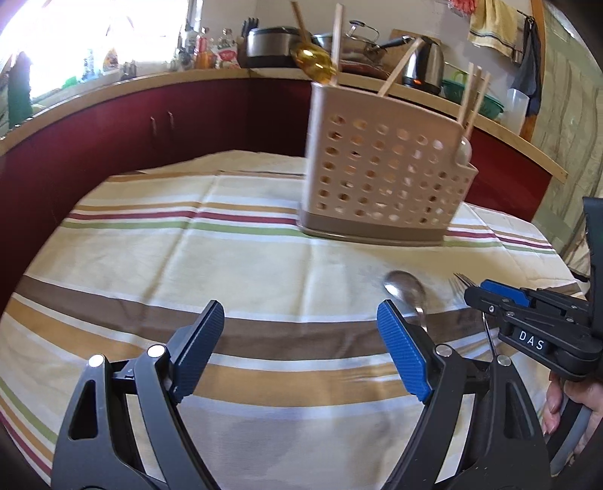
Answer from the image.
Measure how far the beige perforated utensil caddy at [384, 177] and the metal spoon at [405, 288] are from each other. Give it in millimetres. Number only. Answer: 99
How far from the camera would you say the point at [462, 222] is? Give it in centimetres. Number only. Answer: 30.2
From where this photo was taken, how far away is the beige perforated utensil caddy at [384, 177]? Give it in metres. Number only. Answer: 0.193
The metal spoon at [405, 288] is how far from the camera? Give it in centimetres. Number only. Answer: 18.0
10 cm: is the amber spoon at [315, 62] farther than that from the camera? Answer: Yep
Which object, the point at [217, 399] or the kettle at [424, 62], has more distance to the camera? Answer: kettle at [424, 62]
